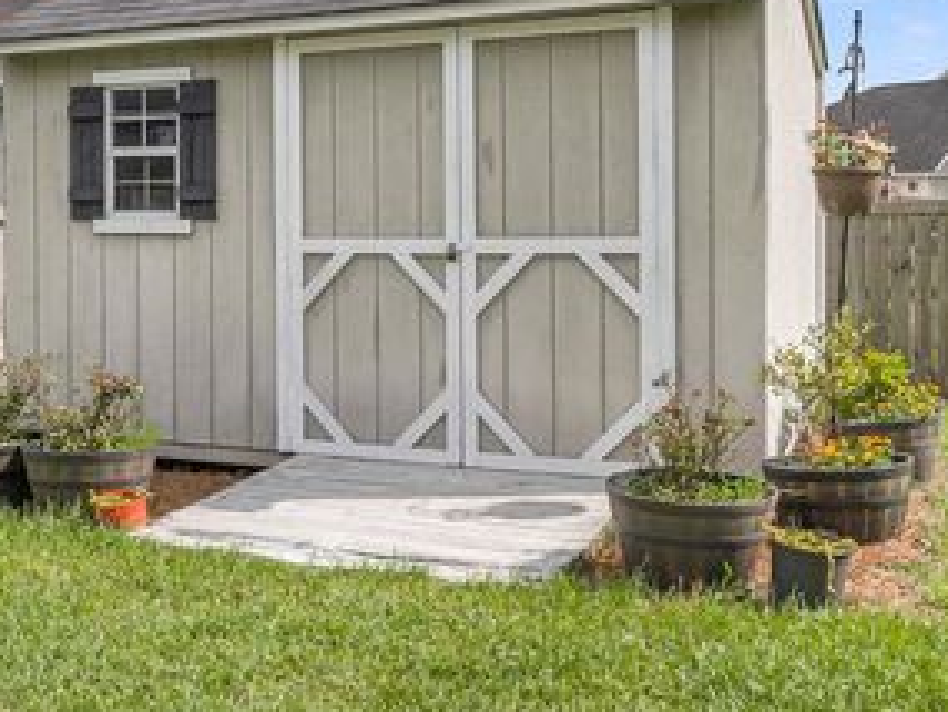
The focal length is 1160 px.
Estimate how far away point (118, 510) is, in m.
5.379
